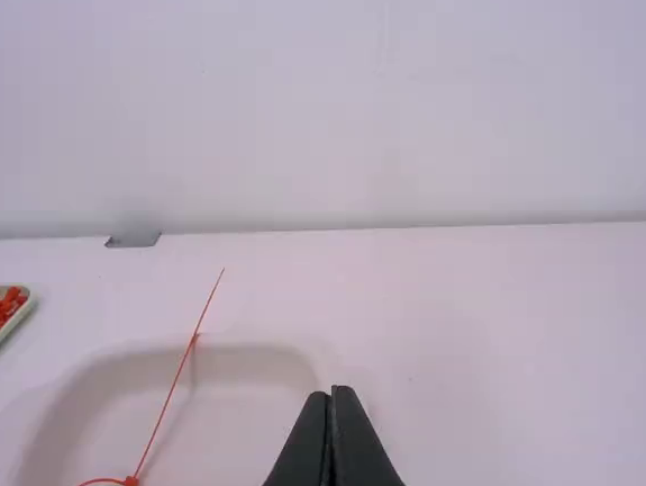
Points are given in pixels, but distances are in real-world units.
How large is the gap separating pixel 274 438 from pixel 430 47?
1.430 feet

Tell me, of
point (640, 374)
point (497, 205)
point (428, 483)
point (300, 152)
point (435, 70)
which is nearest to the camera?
point (428, 483)

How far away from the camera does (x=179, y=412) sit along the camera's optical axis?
1.078ft

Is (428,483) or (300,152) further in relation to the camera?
(300,152)

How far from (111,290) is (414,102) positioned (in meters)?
0.405

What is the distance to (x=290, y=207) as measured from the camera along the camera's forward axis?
1.944ft

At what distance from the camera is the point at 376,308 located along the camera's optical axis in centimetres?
43.8

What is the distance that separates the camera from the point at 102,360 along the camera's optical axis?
0.330 meters

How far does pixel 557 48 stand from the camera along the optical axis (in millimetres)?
500

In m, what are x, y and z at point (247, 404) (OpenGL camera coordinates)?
(-0.057, -0.123, -0.334)

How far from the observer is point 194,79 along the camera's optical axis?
0.515 m

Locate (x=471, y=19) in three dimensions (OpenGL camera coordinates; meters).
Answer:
(0.164, 0.247, -0.486)

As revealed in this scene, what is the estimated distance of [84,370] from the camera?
0.321 m

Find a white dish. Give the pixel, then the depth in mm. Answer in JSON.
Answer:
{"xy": [48, 425], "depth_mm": 283}

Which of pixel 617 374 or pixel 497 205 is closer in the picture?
pixel 617 374

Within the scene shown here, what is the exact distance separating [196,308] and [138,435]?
151 millimetres

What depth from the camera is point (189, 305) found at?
0.449 metres

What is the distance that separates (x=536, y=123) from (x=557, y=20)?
113mm
